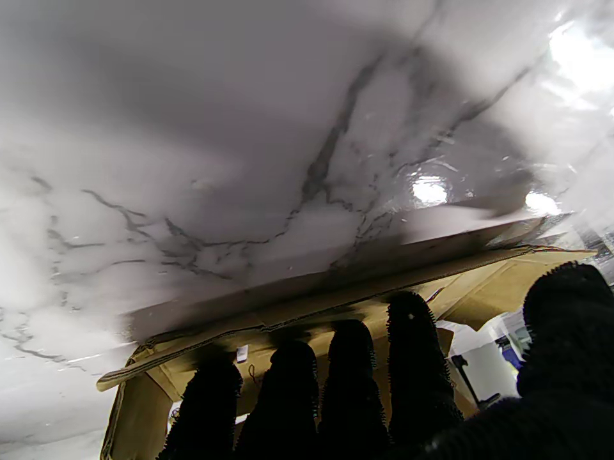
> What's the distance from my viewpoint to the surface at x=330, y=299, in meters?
0.117 meters
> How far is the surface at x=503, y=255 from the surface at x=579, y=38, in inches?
4.2 inches
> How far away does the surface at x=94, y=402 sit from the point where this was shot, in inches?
6.1 inches
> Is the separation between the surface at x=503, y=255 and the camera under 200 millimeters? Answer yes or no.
yes
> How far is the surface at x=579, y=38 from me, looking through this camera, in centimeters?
6.0 centimeters
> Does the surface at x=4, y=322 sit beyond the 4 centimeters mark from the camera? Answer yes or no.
yes
